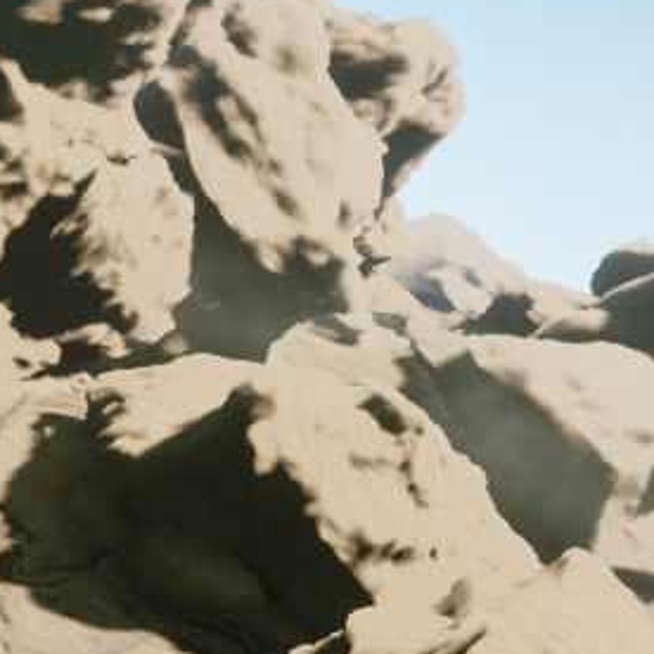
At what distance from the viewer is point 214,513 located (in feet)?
132

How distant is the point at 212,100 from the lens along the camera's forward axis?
3126 inches

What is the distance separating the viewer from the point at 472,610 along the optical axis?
27.3 m

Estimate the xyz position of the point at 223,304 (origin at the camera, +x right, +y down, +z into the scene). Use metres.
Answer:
(-9.68, -2.25, 72.62)

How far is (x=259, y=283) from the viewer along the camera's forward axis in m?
76.3

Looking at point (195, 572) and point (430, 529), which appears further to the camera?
point (430, 529)

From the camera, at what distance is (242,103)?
7928cm

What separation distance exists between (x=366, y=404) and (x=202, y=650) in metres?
15.2

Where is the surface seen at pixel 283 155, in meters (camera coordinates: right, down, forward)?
(-4.42, -17.99, 78.75)

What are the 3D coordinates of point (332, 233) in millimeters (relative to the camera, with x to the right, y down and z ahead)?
(736, -9536, 76260)

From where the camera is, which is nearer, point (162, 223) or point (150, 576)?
point (150, 576)

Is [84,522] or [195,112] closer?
[84,522]

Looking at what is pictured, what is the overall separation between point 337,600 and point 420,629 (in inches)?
405

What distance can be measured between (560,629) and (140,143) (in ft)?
159

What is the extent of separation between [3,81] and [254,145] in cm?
2918

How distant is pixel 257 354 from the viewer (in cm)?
7789

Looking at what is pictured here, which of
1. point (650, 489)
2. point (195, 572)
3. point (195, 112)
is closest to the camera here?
point (195, 572)

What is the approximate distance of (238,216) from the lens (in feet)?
236

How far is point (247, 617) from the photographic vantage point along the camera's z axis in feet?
122

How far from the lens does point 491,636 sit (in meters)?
22.6

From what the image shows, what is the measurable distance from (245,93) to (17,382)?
39.9 metres

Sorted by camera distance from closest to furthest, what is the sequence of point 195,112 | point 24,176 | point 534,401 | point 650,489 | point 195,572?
point 195,572
point 24,176
point 650,489
point 534,401
point 195,112

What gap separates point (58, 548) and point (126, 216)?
26.5 m
